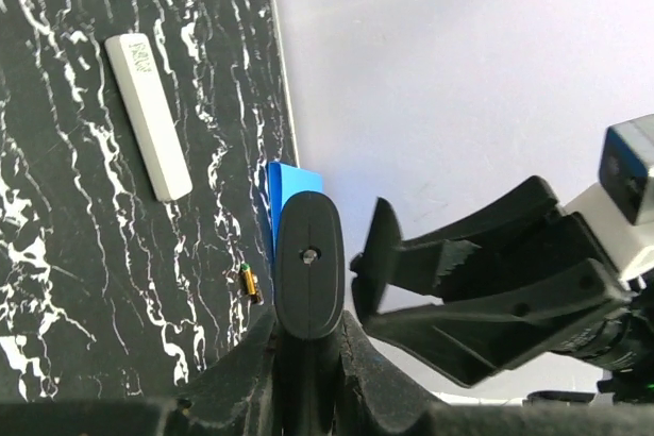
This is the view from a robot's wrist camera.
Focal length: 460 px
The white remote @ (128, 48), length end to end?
~147mm
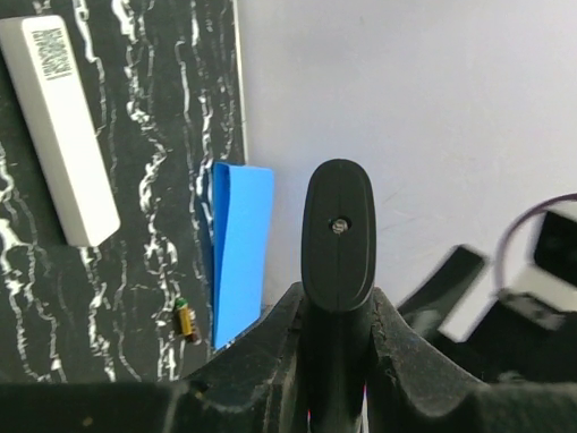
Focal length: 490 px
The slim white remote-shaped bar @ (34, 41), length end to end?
~147mm
